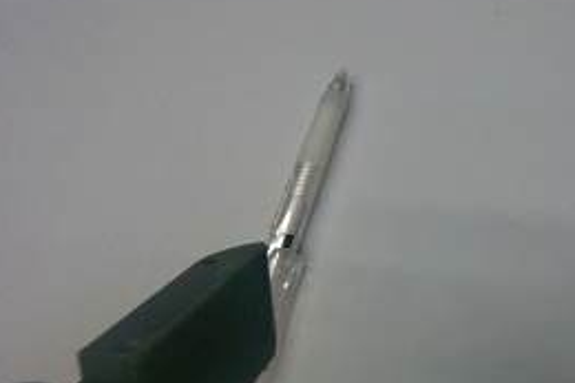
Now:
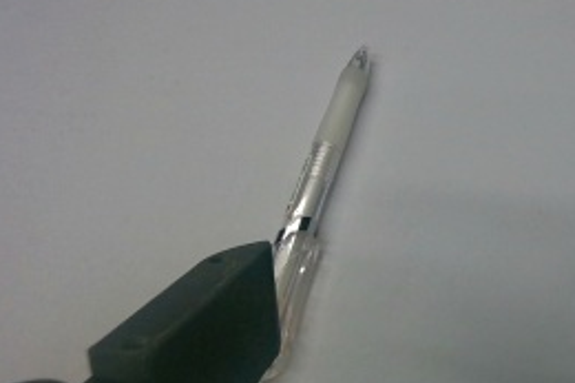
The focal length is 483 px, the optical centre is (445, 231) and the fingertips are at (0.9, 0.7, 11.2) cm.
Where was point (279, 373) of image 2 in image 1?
out of view
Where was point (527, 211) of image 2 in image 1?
[509, 223]
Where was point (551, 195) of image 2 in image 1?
[533, 208]
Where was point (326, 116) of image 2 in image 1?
[308, 137]
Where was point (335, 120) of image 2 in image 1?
[316, 142]
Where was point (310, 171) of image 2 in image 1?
[293, 191]
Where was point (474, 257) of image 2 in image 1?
[456, 269]
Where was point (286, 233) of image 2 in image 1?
[270, 250]
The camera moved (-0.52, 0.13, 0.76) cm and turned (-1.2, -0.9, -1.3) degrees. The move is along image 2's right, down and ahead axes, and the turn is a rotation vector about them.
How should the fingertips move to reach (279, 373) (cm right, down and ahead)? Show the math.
In image 1: out of view, so can't triangulate
Depth ≈ 15.1 cm
Right of the camera = (x - centre x) * depth / focal length = (279 - 445) * 15.1 / 483 = -5.2 cm
Down from the camera = (y - centre y) * depth / focal length = (373 - 231) * 15.1 / 483 = 4.4 cm
Offset = (right, down, depth) - fingertips = (-5.2, 4.4, 15.1) - (0.9, 0.7, 11.2) = (-6.1, 3.7, 3.9) cm
Would closing now pinch that exact spot? no
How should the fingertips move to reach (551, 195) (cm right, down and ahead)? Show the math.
In image 1: (533, 208)
Lens distortion: small
Without the rotation = (533, 208) rotated by (1.2, 0.9, 1.3) degrees = (542, 200)
Parallax in x = 542 - 551 = -9 px, too small to triangulate
Depth ≈ 16.7 cm
Right of the camera = (x - centre x) * depth / focal length = (551 - 445) * 16.7 / 483 = 3.7 cm
Down from the camera = (y - centre y) * depth / focal length = (195 - 231) * 16.7 / 483 = -1.2 cm
Offset = (right, down, depth) - fingertips = (3.7, -1.2, 16.7) - (0.9, 0.7, 11.2) = (2.8, -1.9, 5.5) cm
Would closing now pinch that exact spot? no
